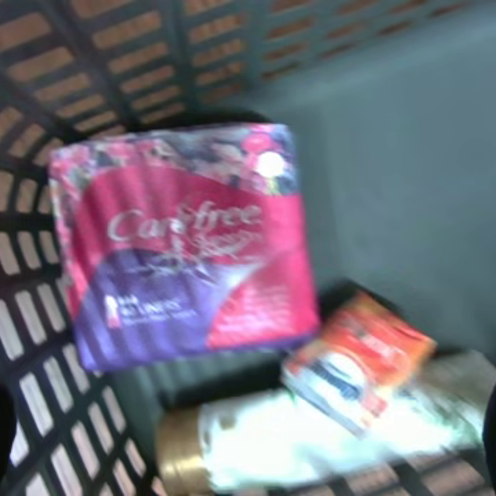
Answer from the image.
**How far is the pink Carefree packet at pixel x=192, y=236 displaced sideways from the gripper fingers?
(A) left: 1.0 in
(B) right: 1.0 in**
A

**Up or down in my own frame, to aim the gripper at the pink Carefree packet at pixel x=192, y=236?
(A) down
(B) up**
A

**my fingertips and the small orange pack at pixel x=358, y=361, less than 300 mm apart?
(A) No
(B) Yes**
B

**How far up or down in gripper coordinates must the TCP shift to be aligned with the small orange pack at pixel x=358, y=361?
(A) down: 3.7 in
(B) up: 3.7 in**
A

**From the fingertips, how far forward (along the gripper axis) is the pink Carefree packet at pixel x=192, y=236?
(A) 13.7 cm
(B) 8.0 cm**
A

